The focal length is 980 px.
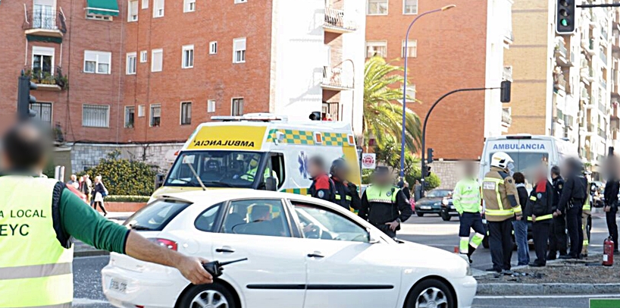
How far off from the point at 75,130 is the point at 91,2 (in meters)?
6.24

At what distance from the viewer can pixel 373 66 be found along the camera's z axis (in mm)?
51957

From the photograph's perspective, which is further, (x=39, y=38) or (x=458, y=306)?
(x=39, y=38)

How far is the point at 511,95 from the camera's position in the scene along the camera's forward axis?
67.9 m

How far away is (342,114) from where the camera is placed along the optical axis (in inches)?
1849

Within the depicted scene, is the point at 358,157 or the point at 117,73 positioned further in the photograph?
the point at 117,73

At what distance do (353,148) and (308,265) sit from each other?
1009 cm

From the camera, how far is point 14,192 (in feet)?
12.6

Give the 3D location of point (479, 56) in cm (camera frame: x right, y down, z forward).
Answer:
(1004, -577, 5772)

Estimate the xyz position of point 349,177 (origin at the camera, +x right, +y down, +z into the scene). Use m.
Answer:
(0.69, 0.42, 17.19)

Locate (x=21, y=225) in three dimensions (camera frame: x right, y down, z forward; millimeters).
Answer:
(-1121, 279, 3813)

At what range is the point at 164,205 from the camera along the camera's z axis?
9186mm

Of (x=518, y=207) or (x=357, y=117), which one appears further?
(x=357, y=117)

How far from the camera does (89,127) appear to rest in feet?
158

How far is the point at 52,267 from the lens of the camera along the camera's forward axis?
3.85 m

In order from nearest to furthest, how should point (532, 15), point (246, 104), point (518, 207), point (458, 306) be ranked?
1. point (458, 306)
2. point (518, 207)
3. point (246, 104)
4. point (532, 15)

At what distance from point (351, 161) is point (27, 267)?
49.2 feet

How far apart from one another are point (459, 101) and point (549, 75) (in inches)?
423

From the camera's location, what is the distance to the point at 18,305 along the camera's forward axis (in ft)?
12.4

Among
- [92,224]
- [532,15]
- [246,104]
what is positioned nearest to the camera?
[92,224]

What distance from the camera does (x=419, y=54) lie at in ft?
195

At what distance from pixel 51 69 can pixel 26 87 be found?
33.1 m

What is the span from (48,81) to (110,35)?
3.96 meters
